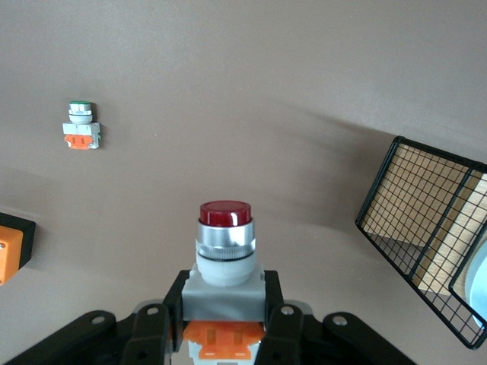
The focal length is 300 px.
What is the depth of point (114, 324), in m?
0.111
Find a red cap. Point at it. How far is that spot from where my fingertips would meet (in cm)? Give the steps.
Where the fingertips would meet: pixel (227, 297), depth: about 16.4 cm
Red cap: pixel (221, 213), depth: about 12.7 cm
Forward = object depth - fingertip depth = 12.7 - 16.4 = -3.7 cm
Right of the fingertips: about 0.0 cm
Down from the fingertips: about -5.0 cm
Distance = sqrt(forward^2 + right^2 + down^2) = sqrt((-3.7)^2 + 0.0^2 + (-5.0)^2) = 6.2 cm
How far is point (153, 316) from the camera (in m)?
0.112
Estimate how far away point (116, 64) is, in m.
0.393
